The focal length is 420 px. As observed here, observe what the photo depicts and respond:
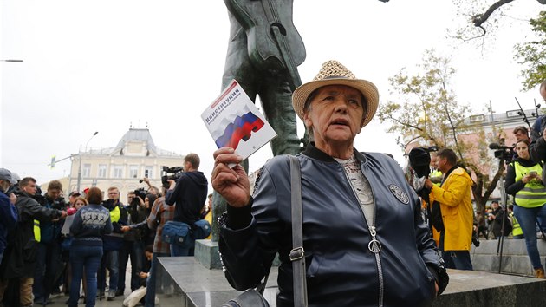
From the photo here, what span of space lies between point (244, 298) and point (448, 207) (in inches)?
159

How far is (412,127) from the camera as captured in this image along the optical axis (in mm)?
22906

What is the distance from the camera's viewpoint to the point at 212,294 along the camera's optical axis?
2434mm

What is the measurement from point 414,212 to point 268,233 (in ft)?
2.43

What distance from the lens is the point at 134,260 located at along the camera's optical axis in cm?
812

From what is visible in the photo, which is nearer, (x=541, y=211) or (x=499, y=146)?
(x=541, y=211)

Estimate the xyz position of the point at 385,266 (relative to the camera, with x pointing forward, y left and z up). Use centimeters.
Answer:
(150, -41, -41)

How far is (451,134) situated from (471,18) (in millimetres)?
7883

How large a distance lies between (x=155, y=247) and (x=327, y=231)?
4.54 metres

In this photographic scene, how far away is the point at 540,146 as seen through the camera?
3.99 m

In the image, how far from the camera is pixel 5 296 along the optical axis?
240 inches

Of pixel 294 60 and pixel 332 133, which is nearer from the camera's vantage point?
pixel 332 133

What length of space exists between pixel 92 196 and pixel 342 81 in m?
5.55

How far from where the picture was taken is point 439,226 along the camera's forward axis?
15.8ft

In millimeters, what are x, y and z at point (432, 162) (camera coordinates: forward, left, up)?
(7066, -2702, -155)

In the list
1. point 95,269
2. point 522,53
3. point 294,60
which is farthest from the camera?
point 522,53

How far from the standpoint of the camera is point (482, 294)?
2.96m

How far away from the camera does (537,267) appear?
194 inches

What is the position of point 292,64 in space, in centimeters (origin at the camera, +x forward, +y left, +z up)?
(391, -18, 83)

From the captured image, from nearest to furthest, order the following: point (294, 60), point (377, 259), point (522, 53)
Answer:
1. point (377, 259)
2. point (294, 60)
3. point (522, 53)

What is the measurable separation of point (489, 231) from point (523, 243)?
39.9ft

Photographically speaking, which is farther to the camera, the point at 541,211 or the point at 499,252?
the point at 499,252

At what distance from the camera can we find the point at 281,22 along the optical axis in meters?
3.91
